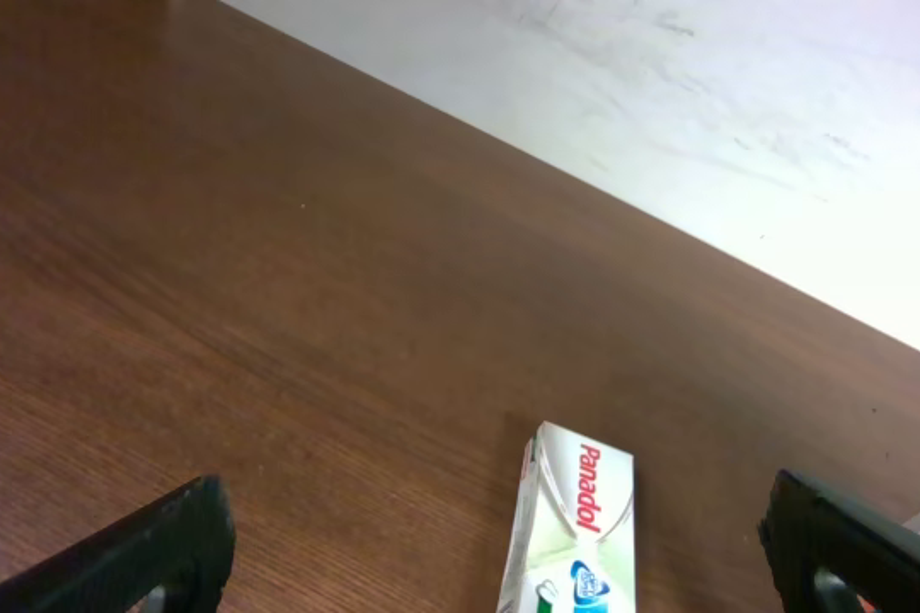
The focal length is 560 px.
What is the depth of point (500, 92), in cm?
58.4
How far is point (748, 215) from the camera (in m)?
0.573
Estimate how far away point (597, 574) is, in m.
0.227
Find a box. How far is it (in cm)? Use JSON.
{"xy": [568, 576], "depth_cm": 22.2}
